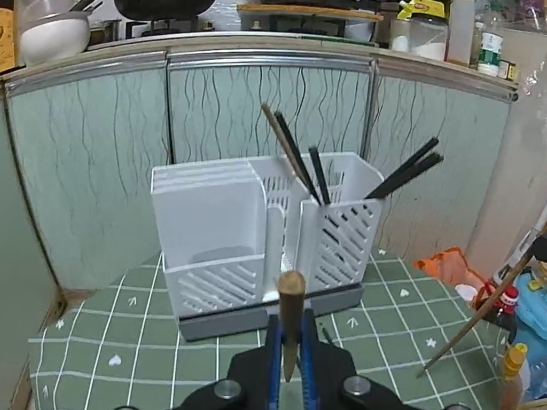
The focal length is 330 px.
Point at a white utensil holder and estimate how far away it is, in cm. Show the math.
Location: (234, 222)
Endpoints: (161, 244), (382, 209)
Span in pixels = sqrt((382 - 161)**2 + (244 - 209)**2) = 224 px
Actual span ~ 23.9 cm
Depth = focal length * actual span / span in pixels = 330 * 23.9 / 224 = 35.2 cm
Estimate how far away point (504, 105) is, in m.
0.705
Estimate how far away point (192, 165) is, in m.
0.329
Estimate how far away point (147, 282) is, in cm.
44.6
